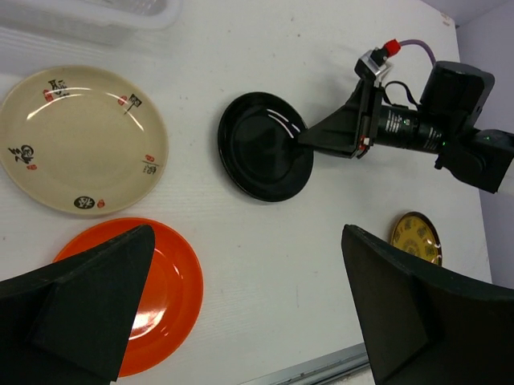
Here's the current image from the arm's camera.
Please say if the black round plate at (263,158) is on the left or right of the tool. right
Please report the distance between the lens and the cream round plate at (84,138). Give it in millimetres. 314
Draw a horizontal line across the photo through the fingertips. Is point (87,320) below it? yes
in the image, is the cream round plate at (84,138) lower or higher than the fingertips higher
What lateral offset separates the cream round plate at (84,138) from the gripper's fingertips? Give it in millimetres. left by 170
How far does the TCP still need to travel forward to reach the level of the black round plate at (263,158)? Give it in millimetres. 226
